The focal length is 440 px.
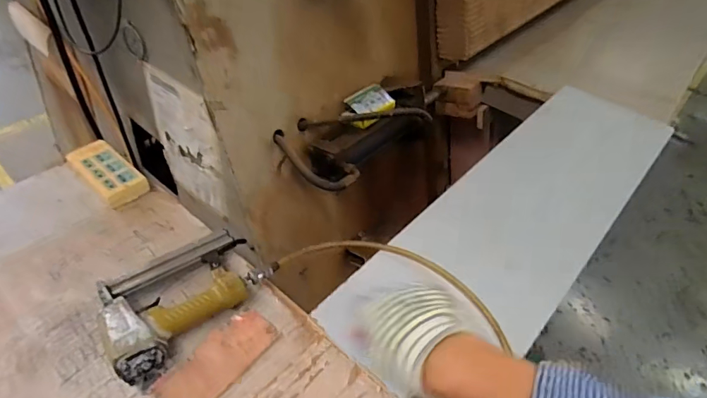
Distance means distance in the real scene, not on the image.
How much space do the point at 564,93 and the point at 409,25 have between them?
17.48 inches

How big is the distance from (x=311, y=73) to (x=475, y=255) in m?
0.525

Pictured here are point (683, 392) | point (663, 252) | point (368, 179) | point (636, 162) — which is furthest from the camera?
point (663, 252)

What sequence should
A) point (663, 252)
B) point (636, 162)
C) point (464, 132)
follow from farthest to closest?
1. point (663, 252)
2. point (464, 132)
3. point (636, 162)

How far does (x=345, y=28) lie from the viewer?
39.91 inches

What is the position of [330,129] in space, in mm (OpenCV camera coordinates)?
(-54, -165, 1047)

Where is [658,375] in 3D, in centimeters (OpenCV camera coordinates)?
(112.6, 65.0, 162.9)

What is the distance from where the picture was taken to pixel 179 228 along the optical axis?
31.23 inches

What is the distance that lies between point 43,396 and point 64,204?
366 mm

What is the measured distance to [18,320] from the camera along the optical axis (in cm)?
64.7

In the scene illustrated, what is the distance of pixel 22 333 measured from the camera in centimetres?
63.4

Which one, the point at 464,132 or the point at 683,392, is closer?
the point at 464,132

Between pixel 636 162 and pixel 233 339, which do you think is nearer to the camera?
pixel 233 339

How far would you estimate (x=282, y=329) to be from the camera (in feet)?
2.187

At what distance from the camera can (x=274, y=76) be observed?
89.8cm

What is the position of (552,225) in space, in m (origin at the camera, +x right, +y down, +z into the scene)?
(0.329, 0.044, 0.730)

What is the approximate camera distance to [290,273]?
110.1 centimetres

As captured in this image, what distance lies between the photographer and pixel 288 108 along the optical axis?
37.34 inches

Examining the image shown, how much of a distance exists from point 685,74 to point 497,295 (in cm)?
131.7

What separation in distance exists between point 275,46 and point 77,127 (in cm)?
94.1

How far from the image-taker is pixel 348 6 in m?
0.989

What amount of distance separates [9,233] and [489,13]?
4.213 feet

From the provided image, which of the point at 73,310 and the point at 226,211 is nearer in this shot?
the point at 73,310
